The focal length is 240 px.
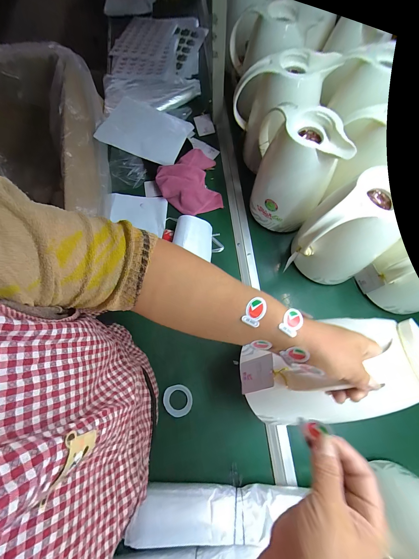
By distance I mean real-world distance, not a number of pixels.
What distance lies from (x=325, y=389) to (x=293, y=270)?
0.37 metres

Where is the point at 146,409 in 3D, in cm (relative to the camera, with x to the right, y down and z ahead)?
(-9.6, 19.8, 36.0)

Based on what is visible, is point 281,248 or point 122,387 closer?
point 122,387

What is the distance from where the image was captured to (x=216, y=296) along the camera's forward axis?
0.811 feet

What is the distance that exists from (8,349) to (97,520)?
6.98 inches

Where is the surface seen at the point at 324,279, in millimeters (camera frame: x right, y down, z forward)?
(259, 0, 534)

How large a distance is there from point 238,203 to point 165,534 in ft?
2.25

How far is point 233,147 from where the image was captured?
2.296 feet

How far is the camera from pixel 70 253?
0.21 m

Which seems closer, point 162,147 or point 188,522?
point 188,522

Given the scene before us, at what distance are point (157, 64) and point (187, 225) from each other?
65.5cm

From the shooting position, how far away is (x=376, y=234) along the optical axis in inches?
15.60

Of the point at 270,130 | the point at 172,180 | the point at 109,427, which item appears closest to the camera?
the point at 109,427

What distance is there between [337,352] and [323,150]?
0.35 meters

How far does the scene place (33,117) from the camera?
0.67 meters

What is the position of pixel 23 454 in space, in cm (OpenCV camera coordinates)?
(-11.2, 10.5, 14.2)

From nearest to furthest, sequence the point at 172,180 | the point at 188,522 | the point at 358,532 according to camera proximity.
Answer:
the point at 358,532 < the point at 188,522 < the point at 172,180

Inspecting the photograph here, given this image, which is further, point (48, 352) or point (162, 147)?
point (162, 147)

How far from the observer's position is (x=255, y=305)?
0.24 meters

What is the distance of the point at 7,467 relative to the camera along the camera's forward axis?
13.3 centimetres

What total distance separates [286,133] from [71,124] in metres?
0.53

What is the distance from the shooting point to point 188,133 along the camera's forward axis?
0.69 metres

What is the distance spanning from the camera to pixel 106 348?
281 mm
